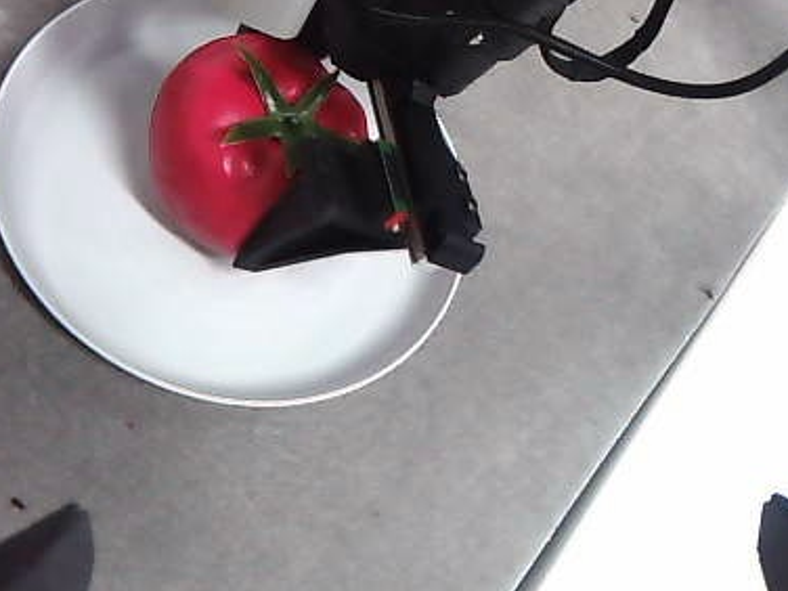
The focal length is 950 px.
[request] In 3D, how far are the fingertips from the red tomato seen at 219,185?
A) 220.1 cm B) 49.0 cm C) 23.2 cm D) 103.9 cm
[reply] C
